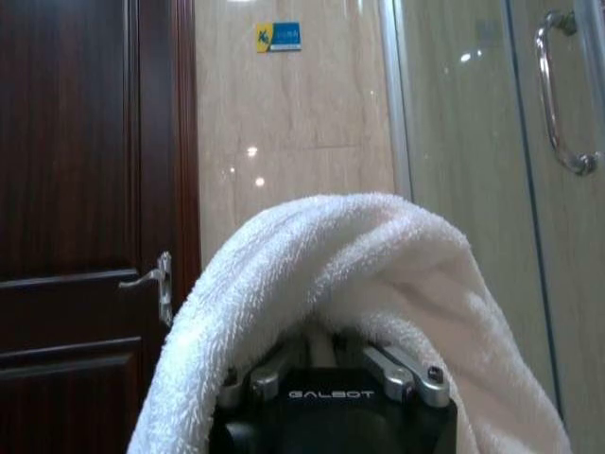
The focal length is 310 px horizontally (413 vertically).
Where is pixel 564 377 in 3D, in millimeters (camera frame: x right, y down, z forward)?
(320, 134, 375)

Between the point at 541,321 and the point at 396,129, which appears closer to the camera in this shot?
the point at 541,321

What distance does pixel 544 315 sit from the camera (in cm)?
39.5

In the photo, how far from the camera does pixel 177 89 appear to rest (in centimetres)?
76.5

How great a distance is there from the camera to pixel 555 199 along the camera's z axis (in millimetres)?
383

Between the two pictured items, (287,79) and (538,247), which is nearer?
(538,247)

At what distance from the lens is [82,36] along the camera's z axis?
0.866 meters

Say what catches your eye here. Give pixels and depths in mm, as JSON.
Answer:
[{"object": "towel", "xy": [359, 284], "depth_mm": 143}]

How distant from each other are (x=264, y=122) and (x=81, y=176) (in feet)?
1.651

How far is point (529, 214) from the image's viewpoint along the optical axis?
1.356 feet

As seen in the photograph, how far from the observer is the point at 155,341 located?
79.1cm

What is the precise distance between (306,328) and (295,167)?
64.8cm

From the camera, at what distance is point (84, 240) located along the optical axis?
80.5 cm

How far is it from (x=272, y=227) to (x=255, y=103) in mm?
698

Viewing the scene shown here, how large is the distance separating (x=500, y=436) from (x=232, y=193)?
2.242 ft

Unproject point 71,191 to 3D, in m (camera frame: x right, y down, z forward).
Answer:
(-0.614, -0.081, 0.816)

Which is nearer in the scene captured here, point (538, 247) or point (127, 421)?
point (538, 247)

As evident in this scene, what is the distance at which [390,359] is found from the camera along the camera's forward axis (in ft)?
0.436
